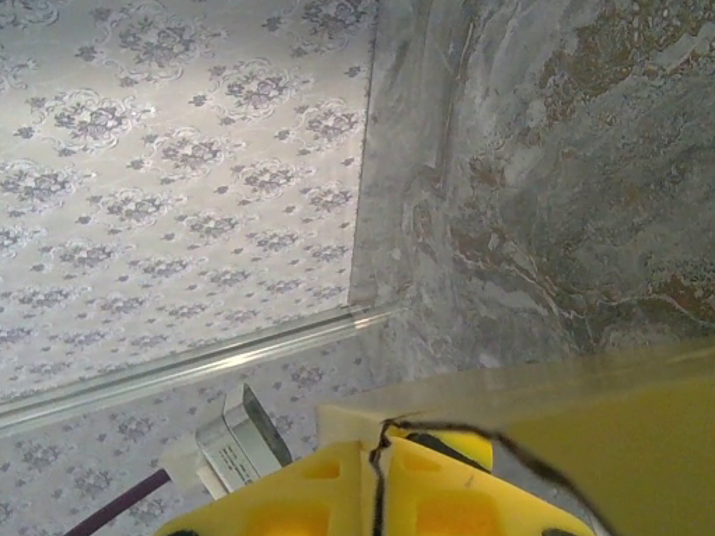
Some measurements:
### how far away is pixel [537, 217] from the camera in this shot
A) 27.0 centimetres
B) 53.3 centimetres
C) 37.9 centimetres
A

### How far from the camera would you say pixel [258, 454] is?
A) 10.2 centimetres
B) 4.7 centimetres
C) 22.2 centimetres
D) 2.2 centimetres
C

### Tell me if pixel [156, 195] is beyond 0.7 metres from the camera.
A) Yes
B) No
B

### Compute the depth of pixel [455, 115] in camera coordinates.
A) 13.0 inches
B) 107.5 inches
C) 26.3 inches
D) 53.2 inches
A

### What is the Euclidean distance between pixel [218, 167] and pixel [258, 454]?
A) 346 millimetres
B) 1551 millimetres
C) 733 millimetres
A

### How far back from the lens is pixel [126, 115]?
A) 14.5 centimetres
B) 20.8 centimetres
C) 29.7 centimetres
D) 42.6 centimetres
D

